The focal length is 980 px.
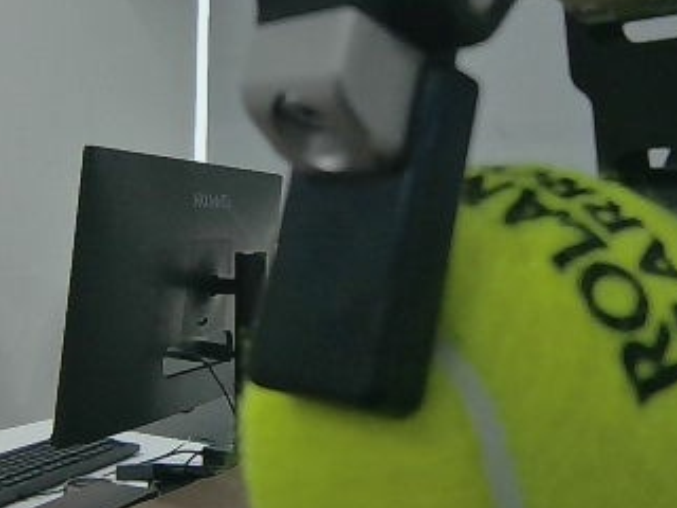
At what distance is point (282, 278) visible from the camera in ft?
0.423

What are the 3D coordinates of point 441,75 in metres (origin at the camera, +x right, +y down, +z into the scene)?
(0.012, -0.020, 0.109)

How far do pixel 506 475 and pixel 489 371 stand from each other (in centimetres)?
1.4

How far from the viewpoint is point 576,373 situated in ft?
0.435

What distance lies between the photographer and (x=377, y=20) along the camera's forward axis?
0.103 metres

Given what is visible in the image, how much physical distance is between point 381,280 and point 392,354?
0.053 ft

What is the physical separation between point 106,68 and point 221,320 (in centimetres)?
158.5

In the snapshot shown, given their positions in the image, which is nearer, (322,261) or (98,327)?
(322,261)

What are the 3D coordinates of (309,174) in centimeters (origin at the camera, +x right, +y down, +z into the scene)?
(-0.3, -0.9, 11.3)

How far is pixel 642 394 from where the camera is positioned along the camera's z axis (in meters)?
0.134

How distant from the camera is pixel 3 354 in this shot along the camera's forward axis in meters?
2.440

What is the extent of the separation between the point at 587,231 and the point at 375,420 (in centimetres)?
4.1

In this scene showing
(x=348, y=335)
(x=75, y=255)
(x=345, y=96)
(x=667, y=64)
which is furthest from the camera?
(x=75, y=255)

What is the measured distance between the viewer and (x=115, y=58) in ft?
9.017

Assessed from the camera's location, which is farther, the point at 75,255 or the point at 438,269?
the point at 75,255

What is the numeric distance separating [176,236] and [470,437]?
1.099m

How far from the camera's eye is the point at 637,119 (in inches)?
7.90

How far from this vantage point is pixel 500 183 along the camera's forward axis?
147mm

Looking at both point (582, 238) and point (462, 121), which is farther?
point (582, 238)

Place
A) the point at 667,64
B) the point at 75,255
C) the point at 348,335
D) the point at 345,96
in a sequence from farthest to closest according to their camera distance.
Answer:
the point at 75,255
the point at 667,64
the point at 348,335
the point at 345,96

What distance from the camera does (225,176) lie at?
133.2cm

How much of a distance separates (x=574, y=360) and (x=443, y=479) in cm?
2.4

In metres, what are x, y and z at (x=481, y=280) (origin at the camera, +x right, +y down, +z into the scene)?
(0.020, 0.004, 0.135)
